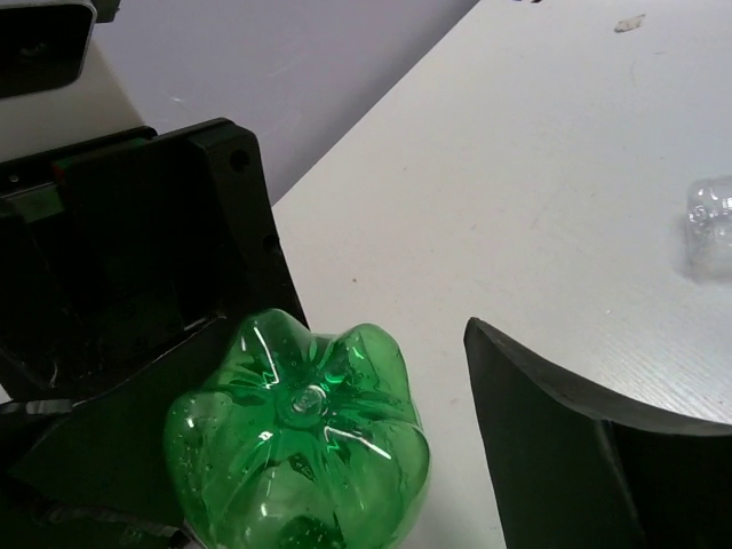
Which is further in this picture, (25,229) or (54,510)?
(25,229)

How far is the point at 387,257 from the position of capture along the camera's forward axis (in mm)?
533

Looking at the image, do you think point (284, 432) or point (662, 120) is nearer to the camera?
point (284, 432)

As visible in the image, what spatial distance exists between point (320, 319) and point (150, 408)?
44.3cm

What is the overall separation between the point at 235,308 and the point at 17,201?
78 millimetres

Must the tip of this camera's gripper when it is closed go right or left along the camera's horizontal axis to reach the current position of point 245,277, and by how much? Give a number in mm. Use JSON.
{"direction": "left", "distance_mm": 38}

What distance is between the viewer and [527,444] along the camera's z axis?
0.10m

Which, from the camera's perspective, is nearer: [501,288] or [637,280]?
[637,280]

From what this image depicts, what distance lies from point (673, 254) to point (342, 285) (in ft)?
1.11

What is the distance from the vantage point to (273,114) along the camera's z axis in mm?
689

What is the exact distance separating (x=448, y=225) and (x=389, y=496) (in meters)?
0.44

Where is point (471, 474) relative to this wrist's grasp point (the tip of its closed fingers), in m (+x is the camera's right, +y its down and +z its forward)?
(0.093, 0.141, 0.215)

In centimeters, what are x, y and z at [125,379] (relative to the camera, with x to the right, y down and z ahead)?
(-5.1, 2.1, 9.4)

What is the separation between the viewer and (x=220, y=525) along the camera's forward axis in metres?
0.09

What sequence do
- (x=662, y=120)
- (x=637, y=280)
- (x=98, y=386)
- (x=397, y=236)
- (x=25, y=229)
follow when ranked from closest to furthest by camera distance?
1. (x=98, y=386)
2. (x=25, y=229)
3. (x=637, y=280)
4. (x=662, y=120)
5. (x=397, y=236)

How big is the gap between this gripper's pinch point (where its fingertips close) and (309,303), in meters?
0.42

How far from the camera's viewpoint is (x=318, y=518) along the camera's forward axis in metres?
0.09

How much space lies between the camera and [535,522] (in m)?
0.09

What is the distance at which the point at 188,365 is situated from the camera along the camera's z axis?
0.387ft

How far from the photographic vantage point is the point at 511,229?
46.1 cm

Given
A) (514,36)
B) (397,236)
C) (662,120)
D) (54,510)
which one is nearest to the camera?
(54,510)

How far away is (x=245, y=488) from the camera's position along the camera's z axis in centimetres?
9.1

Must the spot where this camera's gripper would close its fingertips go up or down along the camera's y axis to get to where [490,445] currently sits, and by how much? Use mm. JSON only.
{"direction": "down", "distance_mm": 30}

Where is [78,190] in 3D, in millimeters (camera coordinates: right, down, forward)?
(-86, -27, 133)

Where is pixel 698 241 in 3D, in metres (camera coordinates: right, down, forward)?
(0.271, -0.032, 0.361)

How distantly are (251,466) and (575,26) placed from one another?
2.143 ft

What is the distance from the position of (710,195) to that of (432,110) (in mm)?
361
